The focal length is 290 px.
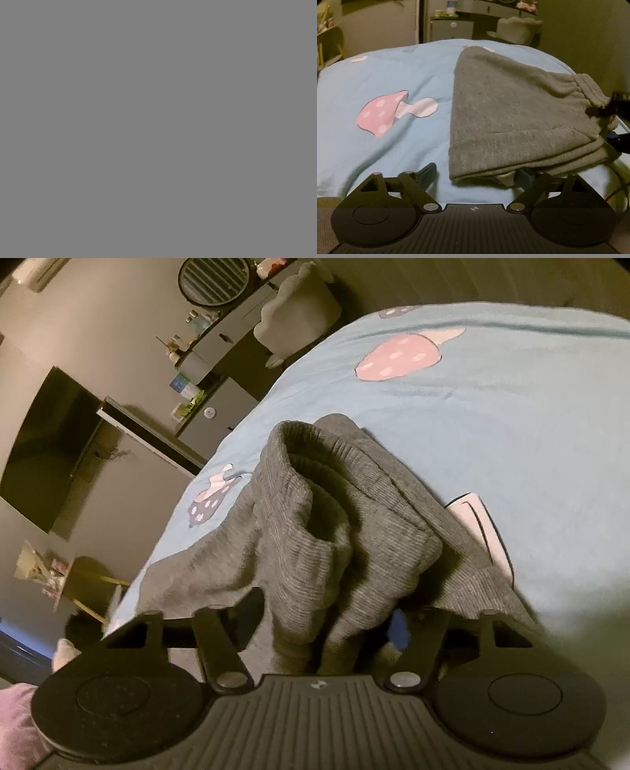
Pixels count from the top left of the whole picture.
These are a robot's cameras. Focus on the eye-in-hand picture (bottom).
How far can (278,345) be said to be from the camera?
3.841 feet

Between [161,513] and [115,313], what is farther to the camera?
[161,513]

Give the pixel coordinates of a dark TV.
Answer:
(43,447)

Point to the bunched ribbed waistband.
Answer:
[315,533]

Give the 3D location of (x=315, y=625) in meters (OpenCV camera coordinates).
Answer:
(-0.002, 0.039, 0.113)

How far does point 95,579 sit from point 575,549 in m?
2.461

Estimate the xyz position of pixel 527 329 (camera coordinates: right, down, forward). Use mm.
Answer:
(234, -224, 216)

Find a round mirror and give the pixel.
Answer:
(214, 276)

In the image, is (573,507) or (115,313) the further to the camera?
(115,313)

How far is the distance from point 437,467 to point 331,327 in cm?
133.8

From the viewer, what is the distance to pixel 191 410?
1.394m

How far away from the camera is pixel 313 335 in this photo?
3.796ft

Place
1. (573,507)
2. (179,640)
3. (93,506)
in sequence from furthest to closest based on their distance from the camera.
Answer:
(93,506)
(573,507)
(179,640)

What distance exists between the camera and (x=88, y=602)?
1.684 meters

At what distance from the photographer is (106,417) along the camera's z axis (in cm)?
123.2

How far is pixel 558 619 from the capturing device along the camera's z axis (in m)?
0.108

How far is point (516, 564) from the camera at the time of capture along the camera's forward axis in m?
0.138

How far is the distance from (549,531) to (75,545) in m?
2.479

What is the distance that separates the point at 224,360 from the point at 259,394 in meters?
0.270

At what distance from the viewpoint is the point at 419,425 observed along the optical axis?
0.240 meters
